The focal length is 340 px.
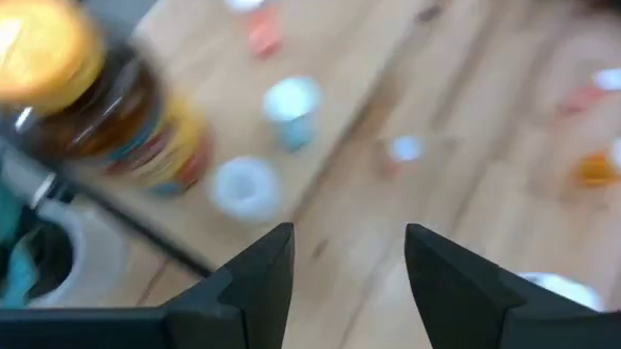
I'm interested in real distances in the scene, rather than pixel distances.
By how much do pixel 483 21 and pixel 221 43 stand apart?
1.179ft

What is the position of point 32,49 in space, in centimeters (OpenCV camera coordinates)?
(-10.1, -4.6, 12.6)

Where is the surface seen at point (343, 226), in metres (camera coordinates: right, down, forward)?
(0.038, 0.059, 0.388)

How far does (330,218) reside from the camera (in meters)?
0.39

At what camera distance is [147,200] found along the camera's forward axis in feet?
0.82

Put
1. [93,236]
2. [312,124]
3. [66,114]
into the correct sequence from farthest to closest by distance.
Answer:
[93,236], [312,124], [66,114]

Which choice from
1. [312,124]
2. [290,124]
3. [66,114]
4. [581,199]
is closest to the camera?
[66,114]

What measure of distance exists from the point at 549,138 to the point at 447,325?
42.9cm

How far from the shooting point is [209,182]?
0.25m

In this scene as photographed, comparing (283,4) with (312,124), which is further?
(283,4)

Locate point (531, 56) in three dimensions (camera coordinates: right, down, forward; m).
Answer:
(0.288, -0.154, 0.434)

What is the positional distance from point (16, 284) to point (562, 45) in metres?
0.60

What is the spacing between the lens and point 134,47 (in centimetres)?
16.4

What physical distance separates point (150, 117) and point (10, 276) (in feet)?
0.49

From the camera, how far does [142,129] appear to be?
164mm

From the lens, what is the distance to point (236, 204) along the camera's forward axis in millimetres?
190

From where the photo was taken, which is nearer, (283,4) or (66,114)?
(66,114)

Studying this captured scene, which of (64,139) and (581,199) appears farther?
(581,199)

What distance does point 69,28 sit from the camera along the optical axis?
0.13 m

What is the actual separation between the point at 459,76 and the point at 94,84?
1.343 feet

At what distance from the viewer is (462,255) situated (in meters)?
0.08

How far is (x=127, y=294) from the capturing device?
1.231 ft

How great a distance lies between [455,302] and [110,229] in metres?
0.40
